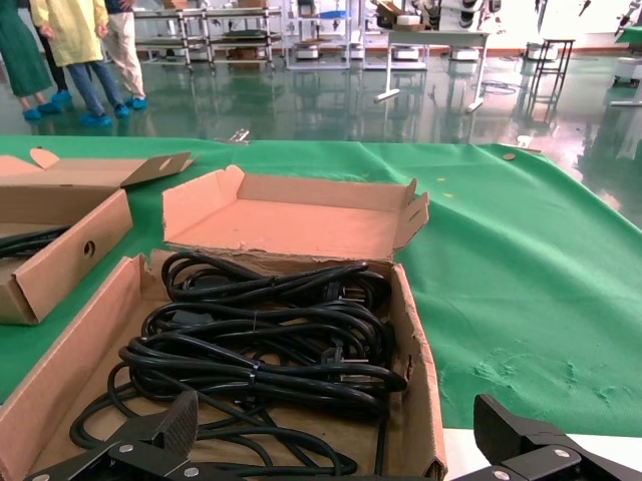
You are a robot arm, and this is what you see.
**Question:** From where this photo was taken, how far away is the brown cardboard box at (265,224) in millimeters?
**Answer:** approximately 450 millimeters

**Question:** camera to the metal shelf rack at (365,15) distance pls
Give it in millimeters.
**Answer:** approximately 4296 millimeters

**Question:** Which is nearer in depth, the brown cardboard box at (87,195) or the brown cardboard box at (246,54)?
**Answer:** the brown cardboard box at (87,195)

